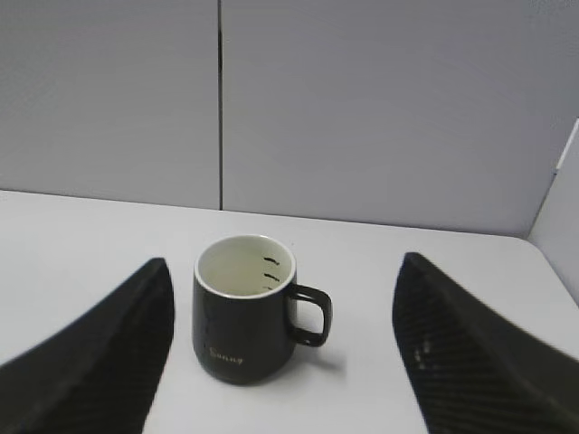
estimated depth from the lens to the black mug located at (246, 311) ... 31.8 centimeters
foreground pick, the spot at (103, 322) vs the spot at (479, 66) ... the spot at (103, 322)
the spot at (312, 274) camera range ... 47.0 centimeters
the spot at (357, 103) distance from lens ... 48.4 centimeters
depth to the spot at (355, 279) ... 46.4 centimeters
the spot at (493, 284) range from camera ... 46.9 centimeters
